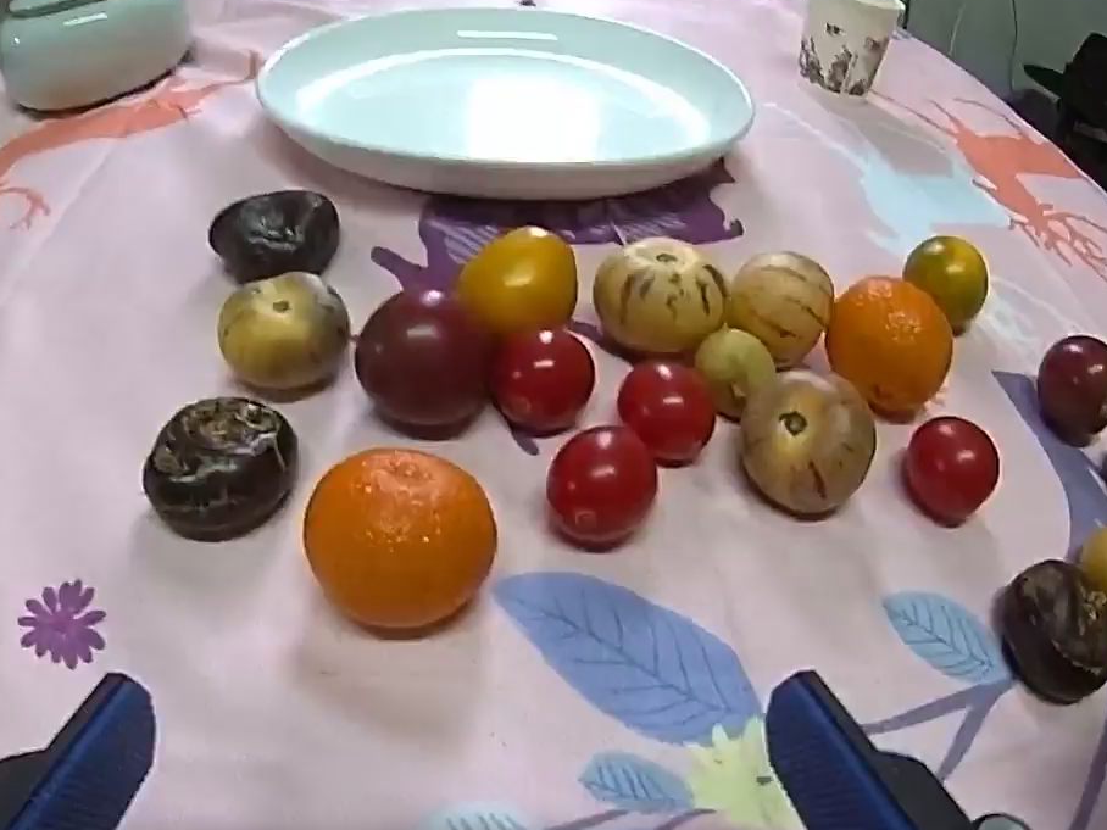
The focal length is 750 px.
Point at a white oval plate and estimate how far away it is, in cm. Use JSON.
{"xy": [516, 104], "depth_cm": 37.5}
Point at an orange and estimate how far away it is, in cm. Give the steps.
Pixel: (400, 533)
Edge pixels: (304, 540), (496, 540)
Apparent span = 496 - 304 = 192 px
Real span: about 4.4 cm
Depth = focal length * real span / apparent span = 750 * 4.4 / 192 = 17.2 cm
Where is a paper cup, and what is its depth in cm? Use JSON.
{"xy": [847, 16], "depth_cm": 37.1}
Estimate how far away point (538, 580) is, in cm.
19.0
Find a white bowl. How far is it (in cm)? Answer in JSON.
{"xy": [95, 27], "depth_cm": 37.0}
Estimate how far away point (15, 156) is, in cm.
35.9
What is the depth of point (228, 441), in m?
0.194
